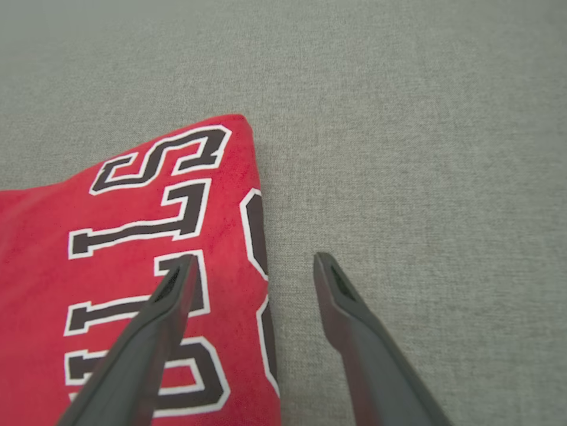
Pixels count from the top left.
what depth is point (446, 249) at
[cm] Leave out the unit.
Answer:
14
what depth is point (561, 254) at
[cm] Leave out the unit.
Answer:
14
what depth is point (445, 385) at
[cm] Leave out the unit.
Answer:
12
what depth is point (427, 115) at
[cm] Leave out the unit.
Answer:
18
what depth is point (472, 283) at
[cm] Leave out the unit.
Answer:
13
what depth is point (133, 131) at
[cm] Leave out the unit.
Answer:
19
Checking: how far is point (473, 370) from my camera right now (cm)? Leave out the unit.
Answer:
12
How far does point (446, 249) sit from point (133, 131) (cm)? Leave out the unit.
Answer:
20
